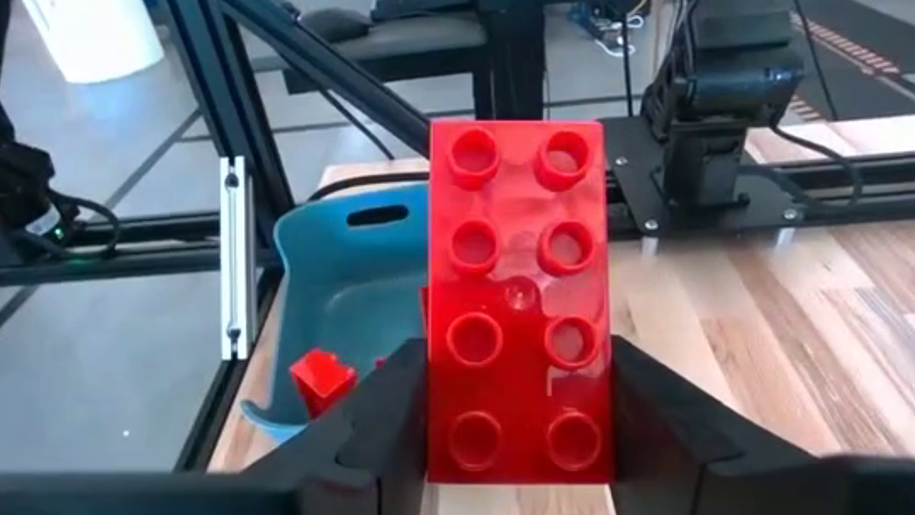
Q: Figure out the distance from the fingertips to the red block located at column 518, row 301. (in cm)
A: 1.8 cm
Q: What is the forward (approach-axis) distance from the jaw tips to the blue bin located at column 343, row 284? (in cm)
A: 30.5 cm
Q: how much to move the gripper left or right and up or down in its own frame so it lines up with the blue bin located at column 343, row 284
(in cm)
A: left by 9.5 cm, down by 10.7 cm
